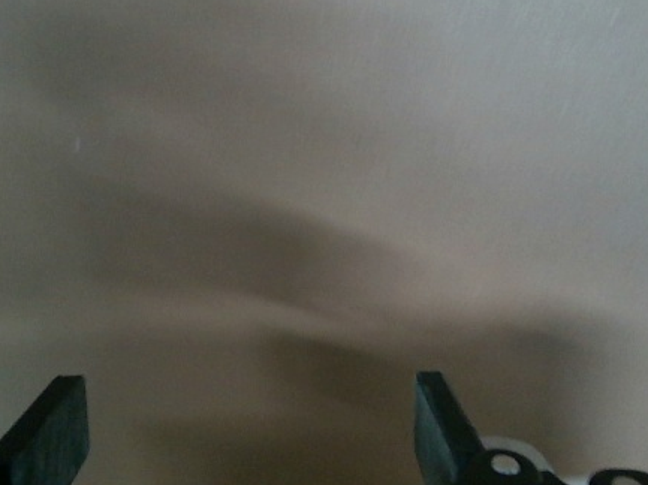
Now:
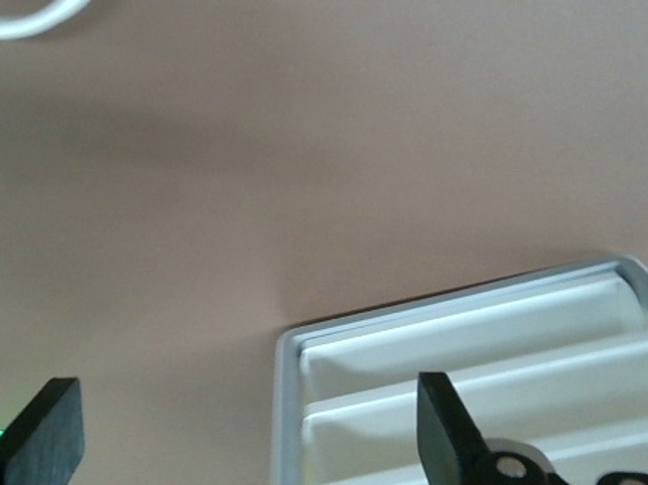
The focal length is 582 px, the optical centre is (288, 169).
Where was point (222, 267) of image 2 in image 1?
out of view
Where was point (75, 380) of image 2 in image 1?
on the gripper
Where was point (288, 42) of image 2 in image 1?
[63, 111]
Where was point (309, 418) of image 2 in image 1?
out of view
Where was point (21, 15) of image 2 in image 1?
out of view
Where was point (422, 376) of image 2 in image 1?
on the gripper
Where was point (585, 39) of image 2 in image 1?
out of view
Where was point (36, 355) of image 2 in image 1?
out of view
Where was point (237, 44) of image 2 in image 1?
out of view
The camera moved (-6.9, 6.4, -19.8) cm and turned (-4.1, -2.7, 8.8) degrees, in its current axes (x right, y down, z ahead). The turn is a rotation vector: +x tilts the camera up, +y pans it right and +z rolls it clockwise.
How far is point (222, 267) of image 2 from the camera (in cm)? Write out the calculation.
Match in image 1: out of view, so can't triangulate
Estimated depth ≈ 46.7 cm
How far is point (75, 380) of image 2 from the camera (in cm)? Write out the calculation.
Match in image 1: it moves with the camera, so can't triangulate
Estimated depth ≈ 15.1 cm
